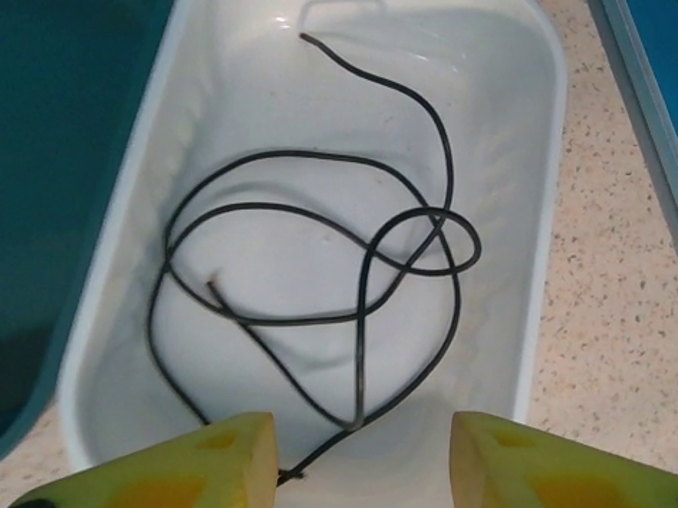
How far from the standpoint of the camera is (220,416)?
25.3 cm

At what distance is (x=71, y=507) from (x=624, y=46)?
1.199 ft

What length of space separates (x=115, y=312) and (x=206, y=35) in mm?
124

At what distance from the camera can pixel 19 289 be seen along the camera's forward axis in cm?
25.0

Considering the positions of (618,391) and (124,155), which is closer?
(124,155)

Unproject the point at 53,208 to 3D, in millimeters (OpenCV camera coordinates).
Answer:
(-130, -21, 258)

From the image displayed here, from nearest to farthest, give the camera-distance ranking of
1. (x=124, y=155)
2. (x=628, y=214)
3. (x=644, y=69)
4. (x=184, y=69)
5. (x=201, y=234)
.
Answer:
(x=124, y=155) < (x=184, y=69) < (x=201, y=234) < (x=628, y=214) < (x=644, y=69)

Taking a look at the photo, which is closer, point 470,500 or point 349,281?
point 470,500

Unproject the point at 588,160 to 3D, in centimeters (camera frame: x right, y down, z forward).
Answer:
(13.6, -5.1, 30.1)

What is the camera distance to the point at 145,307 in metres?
0.252

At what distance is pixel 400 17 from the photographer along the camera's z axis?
271mm

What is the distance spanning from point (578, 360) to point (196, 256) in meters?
0.195

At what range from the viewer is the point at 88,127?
10.43 inches

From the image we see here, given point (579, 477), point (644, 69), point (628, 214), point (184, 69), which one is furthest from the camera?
point (644, 69)

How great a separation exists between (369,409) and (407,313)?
0.048 metres

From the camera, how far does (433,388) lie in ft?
0.857

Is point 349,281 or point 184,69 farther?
point 349,281

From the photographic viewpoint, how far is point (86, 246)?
0.657 ft

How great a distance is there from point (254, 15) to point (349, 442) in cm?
20.7

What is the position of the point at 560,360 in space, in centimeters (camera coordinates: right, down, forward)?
(11.1, 5.3, 28.0)

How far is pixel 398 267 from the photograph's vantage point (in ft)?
0.890

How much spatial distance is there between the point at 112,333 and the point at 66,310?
0.025 meters

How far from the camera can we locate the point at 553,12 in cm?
31.4
